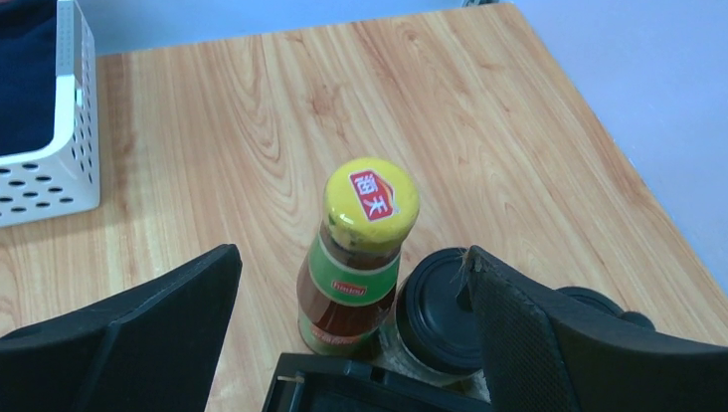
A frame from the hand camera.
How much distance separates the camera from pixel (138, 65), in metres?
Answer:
approximately 0.401 metres
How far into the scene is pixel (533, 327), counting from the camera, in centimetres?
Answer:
approximately 8.6 centimetres
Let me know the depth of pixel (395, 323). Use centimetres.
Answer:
approximately 23.2 centimetres
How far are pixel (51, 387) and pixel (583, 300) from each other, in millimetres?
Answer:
approximately 229 millimetres
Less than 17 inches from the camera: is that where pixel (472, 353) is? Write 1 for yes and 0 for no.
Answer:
1
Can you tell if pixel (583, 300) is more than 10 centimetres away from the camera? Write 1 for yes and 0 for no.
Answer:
1
